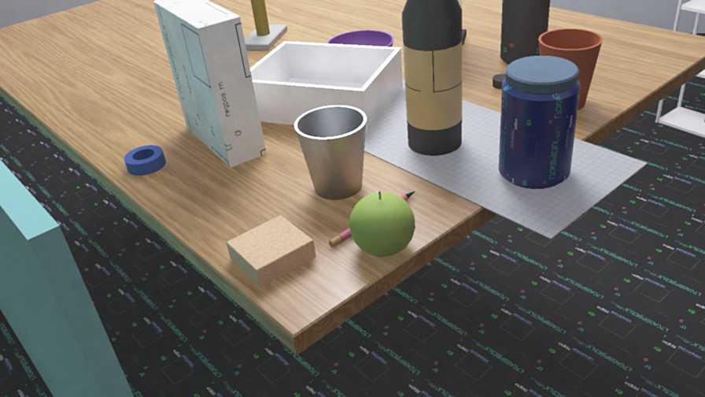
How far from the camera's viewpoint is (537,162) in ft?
2.46

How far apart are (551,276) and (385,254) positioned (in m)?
1.23

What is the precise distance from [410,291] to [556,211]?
1.08 meters

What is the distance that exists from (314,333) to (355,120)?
0.29 m

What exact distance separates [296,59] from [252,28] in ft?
1.12

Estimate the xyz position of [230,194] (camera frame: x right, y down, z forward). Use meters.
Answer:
(-0.162, -0.005, 0.835)

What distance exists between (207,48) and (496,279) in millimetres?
1229

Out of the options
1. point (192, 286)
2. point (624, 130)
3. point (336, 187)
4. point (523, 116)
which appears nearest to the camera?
point (523, 116)

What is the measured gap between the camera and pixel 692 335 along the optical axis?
5.112 feet

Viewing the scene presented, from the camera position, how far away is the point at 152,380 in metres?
1.60

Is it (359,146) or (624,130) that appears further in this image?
(624,130)

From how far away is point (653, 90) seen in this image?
0.97 m

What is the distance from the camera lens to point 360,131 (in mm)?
755

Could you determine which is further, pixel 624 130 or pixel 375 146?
pixel 624 130

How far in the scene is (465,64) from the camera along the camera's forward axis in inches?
44.10

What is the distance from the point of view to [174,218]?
2.627 feet

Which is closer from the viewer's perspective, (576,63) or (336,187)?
(336,187)

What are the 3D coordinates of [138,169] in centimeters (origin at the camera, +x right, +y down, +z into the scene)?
(-30.4, -4.1, 89.4)

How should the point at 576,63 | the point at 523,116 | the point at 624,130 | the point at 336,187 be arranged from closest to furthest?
1. the point at 523,116
2. the point at 336,187
3. the point at 576,63
4. the point at 624,130

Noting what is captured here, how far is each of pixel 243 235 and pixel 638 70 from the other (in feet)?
2.36

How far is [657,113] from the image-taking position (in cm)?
242.3

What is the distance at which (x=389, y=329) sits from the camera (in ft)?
5.47

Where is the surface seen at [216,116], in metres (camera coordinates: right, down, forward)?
(-0.184, -0.110, 0.855)
